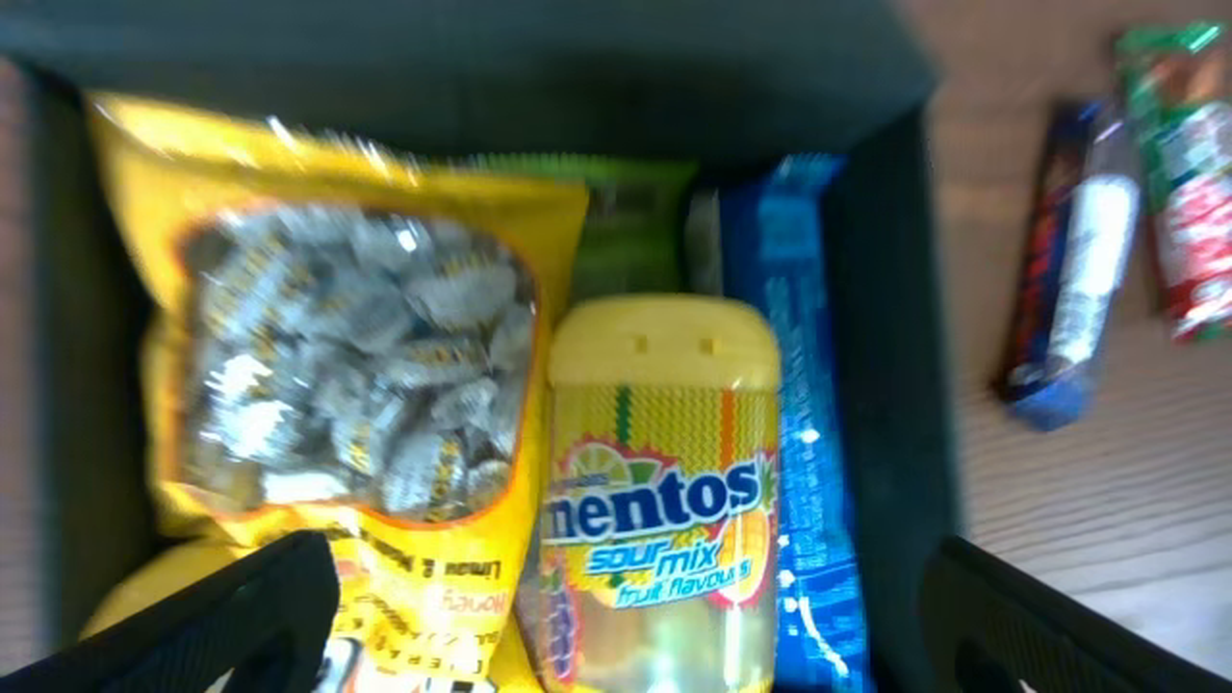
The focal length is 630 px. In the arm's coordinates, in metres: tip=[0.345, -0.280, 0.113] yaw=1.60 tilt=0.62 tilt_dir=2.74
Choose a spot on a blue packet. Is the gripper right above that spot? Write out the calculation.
Blue packet: pixel (772, 278)
Spot straight below the gripper: (566, 526)
Offset right in the image ≈ 0.065 m
Offset up in the image ≈ 0.062 m
Image right, in the arm's axes = (cos(yaw), sin(yaw)) = (cos(1.60), sin(1.60)) = (-0.029, 1.000)
Image up, in the arm's axes = (-sin(yaw), cos(yaw)) = (-1.000, -0.029)
Move = offset right × image right + offset up × image up = 0.065 × (-0.029, 1.000) + 0.062 × (-1.000, -0.029) = (-0.064, 0.063) m
Goal = tip + move = (0.345, -0.280) + (-0.064, 0.063) = (0.281, -0.217) m
Length of the move = √((-0.064)² + 0.063²) = 0.090 m
Lined up (within 0.02 m)? 0.090 ≥ 0.02, so no
